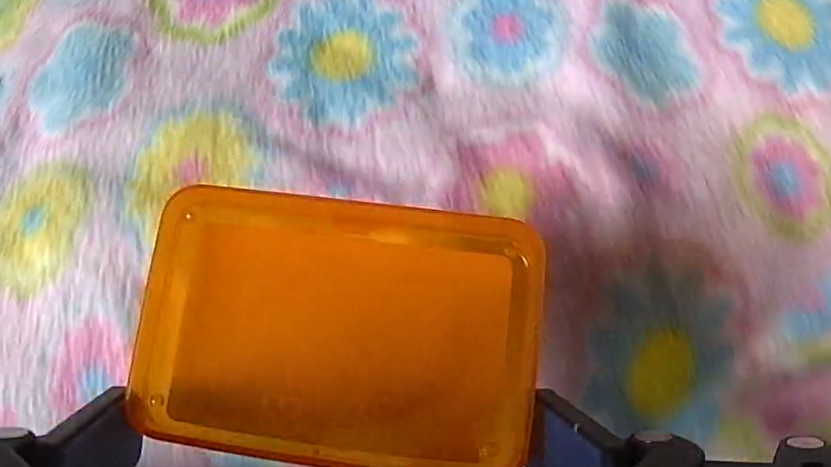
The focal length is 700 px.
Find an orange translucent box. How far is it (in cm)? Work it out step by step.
Pixel: (302, 330)
Edges: (141, 312), (536, 358)
Size in the image = sqrt((536 - 141)^2 + (358 - 312)^2) = 398 px
Actual size: about 7.6 cm
Depth = focal length * actual size / size in the image = 700 * 7.6 / 398 = 13.4 cm
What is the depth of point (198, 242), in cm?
13.5
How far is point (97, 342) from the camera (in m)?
0.232
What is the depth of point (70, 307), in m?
0.235
